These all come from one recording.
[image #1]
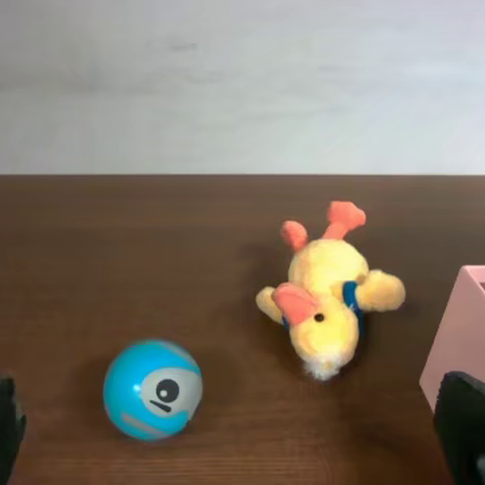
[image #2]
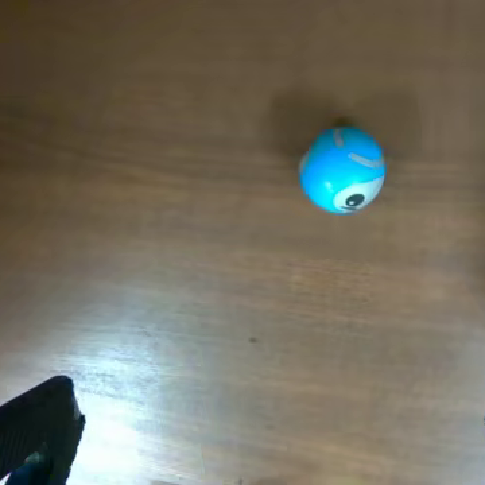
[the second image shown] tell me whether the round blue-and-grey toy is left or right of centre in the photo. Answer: Right.
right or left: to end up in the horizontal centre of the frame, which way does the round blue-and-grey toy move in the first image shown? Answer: Right.
